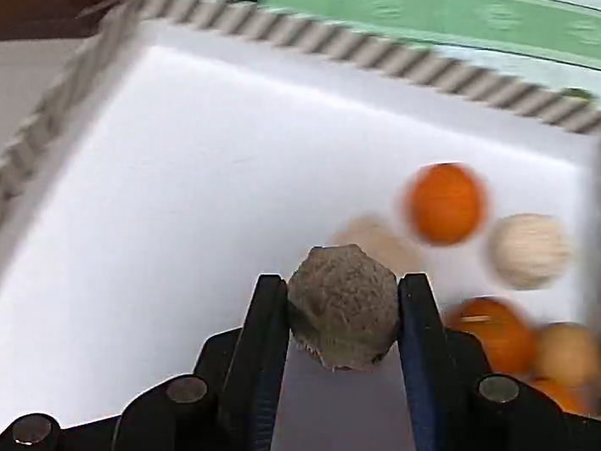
Determine whether the rough grey-brown fruit is narrower than 0.04 meters. Write 1 for yes and 0 for no.
1
Need the closer of the white tray and the rough grey-brown fruit to the camera. Reply in plain English.
In the depth comparison of the white tray and the rough grey-brown fruit, the closer one is the rough grey-brown fruit.
How far off is the white tray located at [195, 141] from the rough grey-brown fruit located at [342, 307] in metres? Reply in plain English.
The distance of the rough grey-brown fruit from the white tray is about 0.130 meters.
